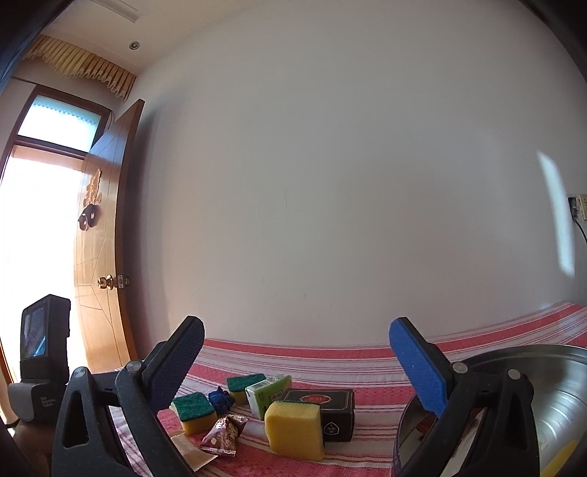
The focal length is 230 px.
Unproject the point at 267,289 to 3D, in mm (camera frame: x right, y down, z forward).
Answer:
(-76, 98, 605)

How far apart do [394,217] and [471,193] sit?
22.1cm

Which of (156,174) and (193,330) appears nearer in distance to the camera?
(193,330)

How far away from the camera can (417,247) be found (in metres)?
0.47

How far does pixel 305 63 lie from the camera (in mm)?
563

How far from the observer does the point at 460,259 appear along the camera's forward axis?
43.1 centimetres

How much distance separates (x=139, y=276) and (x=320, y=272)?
31.87 inches

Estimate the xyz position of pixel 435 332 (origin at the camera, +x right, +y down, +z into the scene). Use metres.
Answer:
(0.339, 0.191, 0.450)

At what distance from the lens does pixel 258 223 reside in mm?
614

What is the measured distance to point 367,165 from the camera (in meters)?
0.51

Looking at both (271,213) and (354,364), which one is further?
(271,213)

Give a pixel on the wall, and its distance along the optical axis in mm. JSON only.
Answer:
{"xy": [330, 183], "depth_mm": 543}

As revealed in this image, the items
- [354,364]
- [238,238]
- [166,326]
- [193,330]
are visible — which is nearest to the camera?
[193,330]

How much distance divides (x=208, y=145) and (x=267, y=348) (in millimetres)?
689

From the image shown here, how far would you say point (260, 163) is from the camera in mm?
615

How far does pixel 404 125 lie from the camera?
18.51 inches

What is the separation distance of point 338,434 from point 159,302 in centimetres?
84.4

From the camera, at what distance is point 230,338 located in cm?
65.4
